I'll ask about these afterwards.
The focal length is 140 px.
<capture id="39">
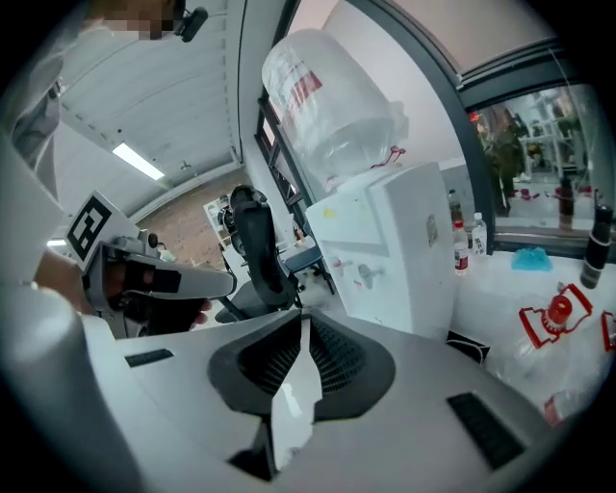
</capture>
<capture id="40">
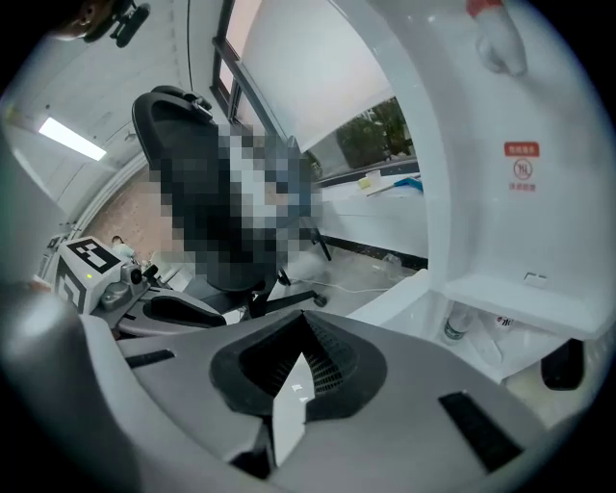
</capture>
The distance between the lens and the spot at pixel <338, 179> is 3.5 feet.
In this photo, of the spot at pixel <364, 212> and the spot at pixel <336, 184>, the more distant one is the spot at pixel <336, 184>.
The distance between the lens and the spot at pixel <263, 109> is 3.6 feet.
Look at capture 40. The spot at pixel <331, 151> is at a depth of 3.5 feet.
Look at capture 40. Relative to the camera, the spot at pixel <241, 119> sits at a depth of 5.3 feet.
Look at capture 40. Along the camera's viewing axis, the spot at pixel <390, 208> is 1.8 feet out.
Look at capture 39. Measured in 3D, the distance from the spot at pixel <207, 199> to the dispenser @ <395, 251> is 12.9 feet.
